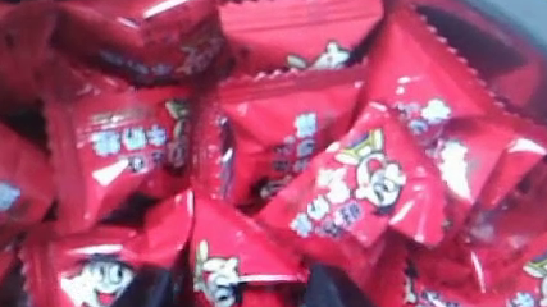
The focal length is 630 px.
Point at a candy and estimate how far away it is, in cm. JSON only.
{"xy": [301, 30], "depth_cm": 11.1}
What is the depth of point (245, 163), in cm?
12.3
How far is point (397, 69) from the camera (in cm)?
12.3
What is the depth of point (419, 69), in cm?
12.3
